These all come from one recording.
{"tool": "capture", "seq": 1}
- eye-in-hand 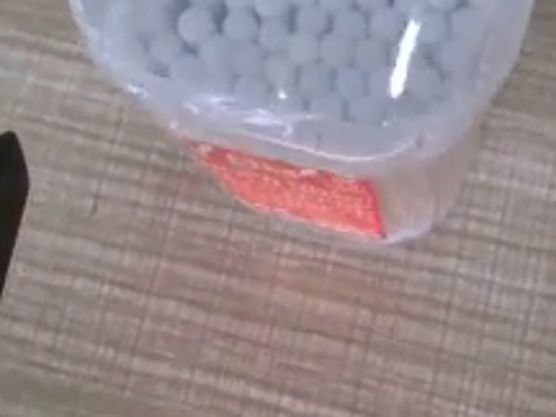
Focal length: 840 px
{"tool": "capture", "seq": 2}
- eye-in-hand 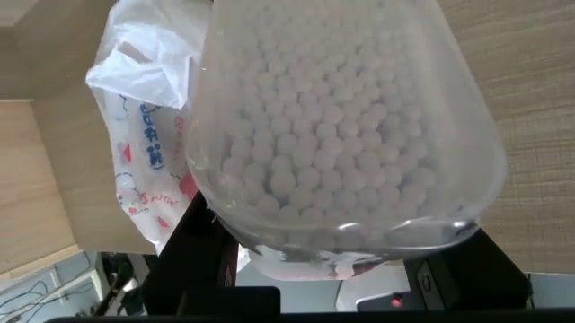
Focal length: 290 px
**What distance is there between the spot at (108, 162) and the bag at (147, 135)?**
It's about 157 millimetres.

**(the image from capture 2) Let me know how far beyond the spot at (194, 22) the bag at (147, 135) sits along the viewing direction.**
Something like 141 millimetres.

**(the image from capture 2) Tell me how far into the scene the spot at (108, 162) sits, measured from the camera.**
Looks like 498 millimetres.

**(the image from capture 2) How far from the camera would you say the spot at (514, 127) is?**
Around 226 millimetres.

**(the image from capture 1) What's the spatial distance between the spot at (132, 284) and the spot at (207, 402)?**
About 30 millimetres apart.

